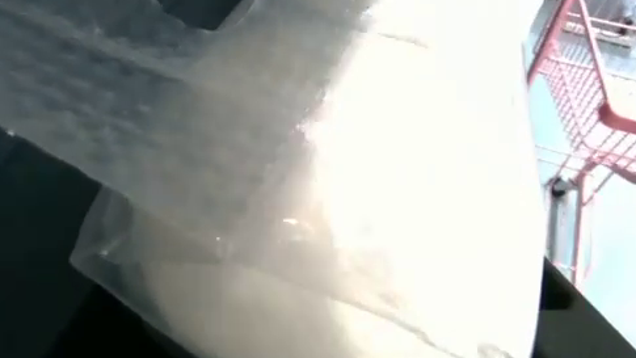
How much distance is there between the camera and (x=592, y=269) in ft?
4.356

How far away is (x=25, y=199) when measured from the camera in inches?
10.55

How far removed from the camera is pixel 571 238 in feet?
4.475

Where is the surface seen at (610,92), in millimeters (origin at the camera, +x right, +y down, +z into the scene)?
(463, -136, 726)

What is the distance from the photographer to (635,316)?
1.254m

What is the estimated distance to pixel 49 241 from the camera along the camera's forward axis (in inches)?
10.11

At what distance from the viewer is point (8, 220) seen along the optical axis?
0.841 ft

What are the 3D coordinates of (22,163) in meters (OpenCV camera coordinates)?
(-0.201, -0.011, 0.282)

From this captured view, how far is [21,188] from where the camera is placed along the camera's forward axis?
0.272 m

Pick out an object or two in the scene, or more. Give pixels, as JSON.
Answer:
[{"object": "red wire cart", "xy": [630, 99]}]

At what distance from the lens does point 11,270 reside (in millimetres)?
239

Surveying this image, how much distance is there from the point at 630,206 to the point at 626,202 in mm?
17
